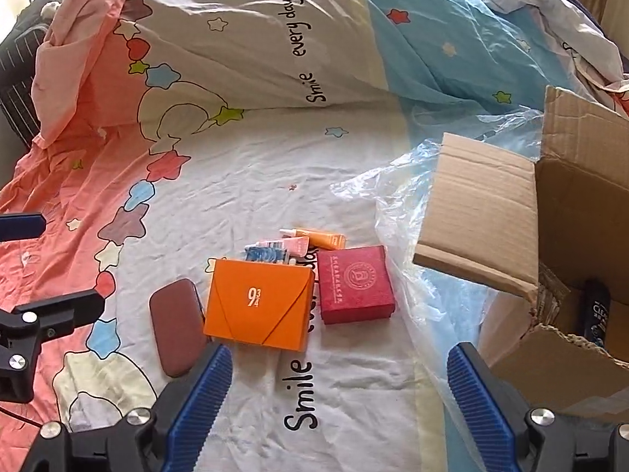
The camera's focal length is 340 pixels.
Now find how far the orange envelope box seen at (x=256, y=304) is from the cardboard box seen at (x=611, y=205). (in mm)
~349mm
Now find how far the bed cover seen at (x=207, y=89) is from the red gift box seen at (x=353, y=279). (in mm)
~441mm
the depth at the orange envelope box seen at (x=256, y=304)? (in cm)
Roughly 29.9cm from the viewpoint.
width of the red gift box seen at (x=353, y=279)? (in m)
Looks like 0.067m.
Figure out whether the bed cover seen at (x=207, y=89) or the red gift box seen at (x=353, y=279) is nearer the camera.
The closer one is the red gift box.
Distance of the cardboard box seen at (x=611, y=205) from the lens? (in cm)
About 23.3cm from the camera.
